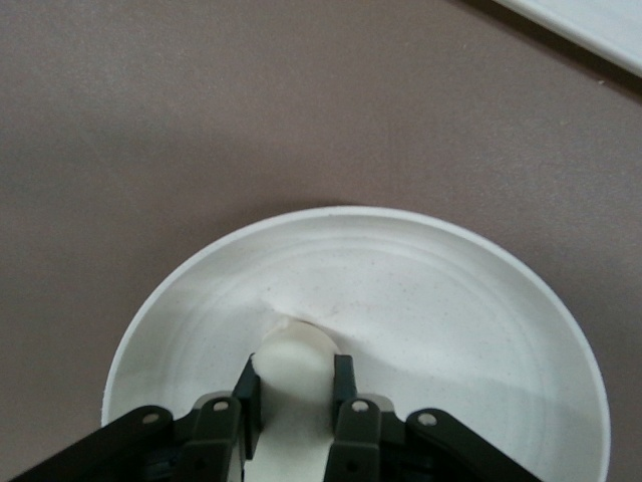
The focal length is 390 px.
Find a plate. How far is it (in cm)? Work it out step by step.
Location: (448, 326)
Edges: (144, 302), (595, 362)
Span in pixels = sqrt((595 - 144)^2 + (362 - 302)^2) = 455 px
Actual span ≈ 17.4 cm
Depth = focal length * actual span / span in pixels = 390 * 17.4 / 455 = 14.9 cm
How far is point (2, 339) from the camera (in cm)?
17.7
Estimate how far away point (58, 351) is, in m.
0.18
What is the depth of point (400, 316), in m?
0.16
